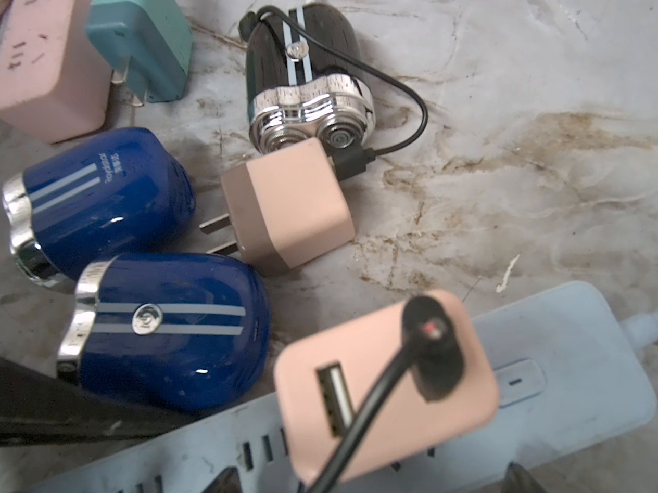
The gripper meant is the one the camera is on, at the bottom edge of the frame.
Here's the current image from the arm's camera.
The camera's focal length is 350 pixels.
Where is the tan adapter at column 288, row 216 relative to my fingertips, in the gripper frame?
Left: 3.3 centimetres / up: 5.0 centimetres / forward: 6.7 centimetres
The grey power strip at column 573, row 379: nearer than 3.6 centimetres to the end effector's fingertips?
No
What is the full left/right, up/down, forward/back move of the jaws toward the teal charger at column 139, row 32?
Left: 10.9 centimetres / up: 11.3 centimetres / forward: 12.9 centimetres
